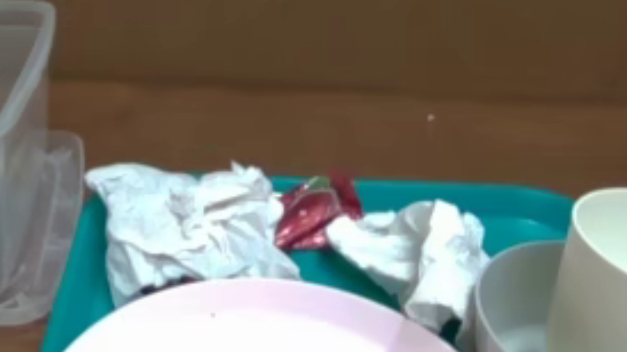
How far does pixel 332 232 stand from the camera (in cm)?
40.2

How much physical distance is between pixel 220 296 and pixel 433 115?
311 millimetres

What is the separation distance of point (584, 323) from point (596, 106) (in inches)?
14.89

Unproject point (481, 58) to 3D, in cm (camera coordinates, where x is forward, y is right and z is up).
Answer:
(62.9, 13.1, 9.4)

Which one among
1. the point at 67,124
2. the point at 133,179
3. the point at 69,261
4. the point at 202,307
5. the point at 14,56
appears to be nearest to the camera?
the point at 202,307

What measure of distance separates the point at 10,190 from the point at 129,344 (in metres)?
0.101

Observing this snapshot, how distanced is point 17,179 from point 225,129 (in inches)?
8.11

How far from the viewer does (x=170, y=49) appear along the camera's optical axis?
1.957 feet

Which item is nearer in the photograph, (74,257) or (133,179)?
(74,257)

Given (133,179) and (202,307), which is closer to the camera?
(202,307)

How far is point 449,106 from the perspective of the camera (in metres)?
0.606

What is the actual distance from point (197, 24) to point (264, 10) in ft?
0.175

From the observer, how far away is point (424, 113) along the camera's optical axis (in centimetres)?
58.9

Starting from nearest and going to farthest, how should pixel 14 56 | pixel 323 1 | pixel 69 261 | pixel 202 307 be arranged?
pixel 202 307 → pixel 69 261 → pixel 14 56 → pixel 323 1

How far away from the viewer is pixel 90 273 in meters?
0.361

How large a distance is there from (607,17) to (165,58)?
0.346 metres

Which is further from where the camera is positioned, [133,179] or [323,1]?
[323,1]

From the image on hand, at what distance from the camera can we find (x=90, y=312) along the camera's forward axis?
1.122 feet

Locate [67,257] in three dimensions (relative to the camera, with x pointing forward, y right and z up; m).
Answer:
(0.376, -0.129, -0.043)

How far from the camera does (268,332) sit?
0.328m

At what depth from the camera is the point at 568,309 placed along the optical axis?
0.296m

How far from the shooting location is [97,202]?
0.395m

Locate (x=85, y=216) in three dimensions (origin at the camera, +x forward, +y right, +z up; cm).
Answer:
(38.4, -12.2, -2.1)
